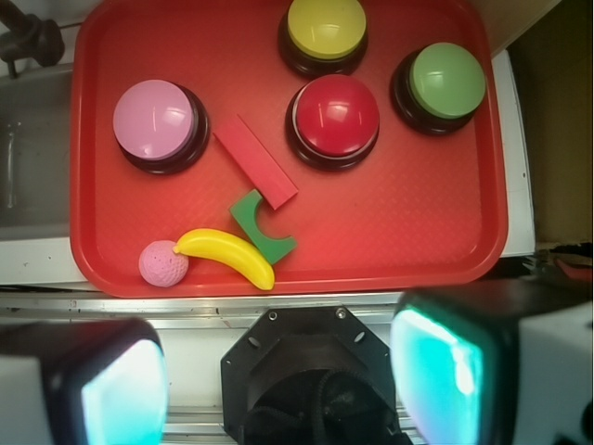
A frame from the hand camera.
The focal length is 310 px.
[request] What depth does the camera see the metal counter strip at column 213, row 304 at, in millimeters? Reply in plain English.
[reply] From the viewpoint of this photo, the metal counter strip at column 213, row 304 is 276mm away.
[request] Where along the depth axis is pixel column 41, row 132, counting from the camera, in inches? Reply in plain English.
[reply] From the lens, pixel column 41, row 132 is about 11.1in away.
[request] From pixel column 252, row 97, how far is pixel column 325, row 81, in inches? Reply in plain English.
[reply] Straight-line distance, pixel column 252, row 97 to pixel column 325, row 81: 2.8in.
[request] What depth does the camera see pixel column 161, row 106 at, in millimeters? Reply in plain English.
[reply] The range from the camera to pixel column 161, row 106 is 252mm.
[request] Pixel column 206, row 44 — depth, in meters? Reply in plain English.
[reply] Pixel column 206, row 44 lies at roughly 0.291m from the camera.
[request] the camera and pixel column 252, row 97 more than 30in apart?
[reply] No.
